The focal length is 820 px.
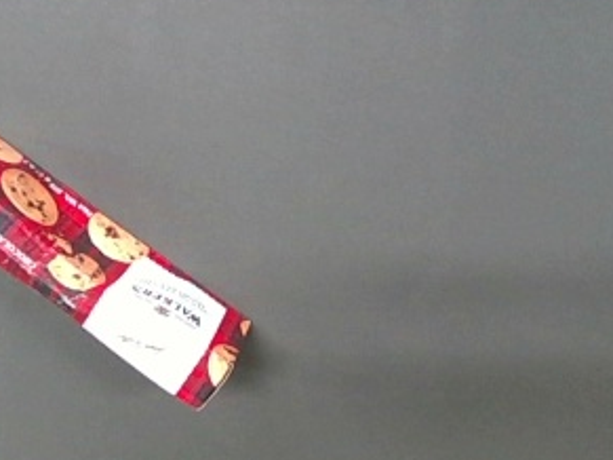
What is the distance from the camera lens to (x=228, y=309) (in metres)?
0.531

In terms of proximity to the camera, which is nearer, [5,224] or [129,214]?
[5,224]

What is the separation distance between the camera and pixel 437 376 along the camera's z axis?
57.8 cm

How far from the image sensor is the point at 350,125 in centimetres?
54.1

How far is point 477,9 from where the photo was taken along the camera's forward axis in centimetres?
53.1

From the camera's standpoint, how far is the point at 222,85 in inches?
20.98

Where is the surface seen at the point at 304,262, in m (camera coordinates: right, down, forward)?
(-0.002, 0.022, 0.558)

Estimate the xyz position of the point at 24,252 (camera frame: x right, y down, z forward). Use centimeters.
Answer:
(-16.9, 1.3, 47.9)

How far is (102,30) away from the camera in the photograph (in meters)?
0.523

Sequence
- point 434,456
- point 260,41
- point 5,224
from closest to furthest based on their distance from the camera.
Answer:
point 5,224
point 260,41
point 434,456

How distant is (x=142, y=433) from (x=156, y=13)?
0.950ft

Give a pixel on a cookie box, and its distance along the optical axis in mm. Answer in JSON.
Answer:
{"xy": [74, 266], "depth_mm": 490}

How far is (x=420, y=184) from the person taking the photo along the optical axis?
551 millimetres

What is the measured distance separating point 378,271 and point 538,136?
0.455 ft

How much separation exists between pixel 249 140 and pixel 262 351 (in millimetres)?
146

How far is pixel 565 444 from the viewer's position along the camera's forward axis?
595mm

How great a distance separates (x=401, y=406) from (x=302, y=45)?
0.259 m

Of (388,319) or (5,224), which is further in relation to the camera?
(388,319)
